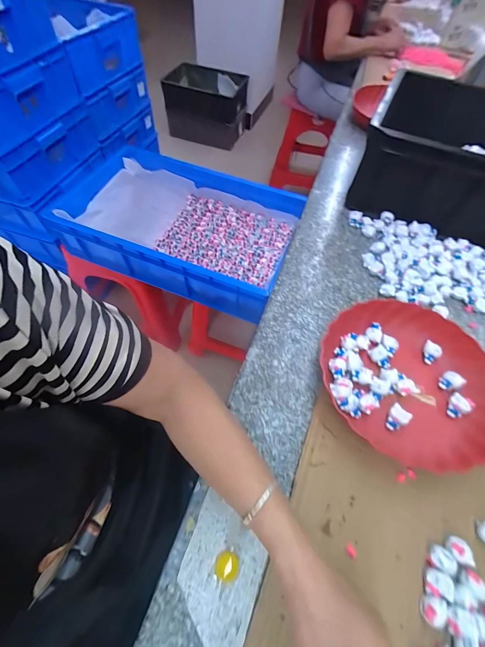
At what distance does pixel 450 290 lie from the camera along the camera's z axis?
0.534 m

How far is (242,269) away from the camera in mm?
819

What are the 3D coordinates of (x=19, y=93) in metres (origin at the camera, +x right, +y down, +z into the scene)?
(-0.601, -0.619, 0.766)

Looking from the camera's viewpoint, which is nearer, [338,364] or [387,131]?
[338,364]

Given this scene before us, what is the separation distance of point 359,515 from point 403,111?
36.12 inches

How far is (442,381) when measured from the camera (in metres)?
0.427

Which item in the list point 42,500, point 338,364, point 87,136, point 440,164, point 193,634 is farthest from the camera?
point 87,136

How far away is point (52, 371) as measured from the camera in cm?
20.2

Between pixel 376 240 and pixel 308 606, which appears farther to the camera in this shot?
pixel 376 240

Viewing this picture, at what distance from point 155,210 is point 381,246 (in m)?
0.725

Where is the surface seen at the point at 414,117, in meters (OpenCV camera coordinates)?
(0.439, -0.523, 0.722)

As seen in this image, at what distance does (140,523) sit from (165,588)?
135mm

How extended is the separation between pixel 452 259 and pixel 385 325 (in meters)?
0.228

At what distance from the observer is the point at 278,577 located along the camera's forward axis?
0.309 m

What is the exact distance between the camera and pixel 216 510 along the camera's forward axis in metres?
0.339

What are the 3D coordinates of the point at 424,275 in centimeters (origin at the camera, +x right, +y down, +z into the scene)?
(35.1, -9.3, 54.9)

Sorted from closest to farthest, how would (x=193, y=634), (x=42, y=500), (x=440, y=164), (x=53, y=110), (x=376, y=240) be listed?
1. (x=42, y=500)
2. (x=193, y=634)
3. (x=440, y=164)
4. (x=376, y=240)
5. (x=53, y=110)

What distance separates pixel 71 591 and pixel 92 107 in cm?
135.5

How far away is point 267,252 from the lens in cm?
86.2

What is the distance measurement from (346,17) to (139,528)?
1935 millimetres

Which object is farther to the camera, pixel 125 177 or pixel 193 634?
pixel 125 177

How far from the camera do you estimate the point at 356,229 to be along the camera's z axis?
2.091ft

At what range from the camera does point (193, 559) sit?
0.314 meters
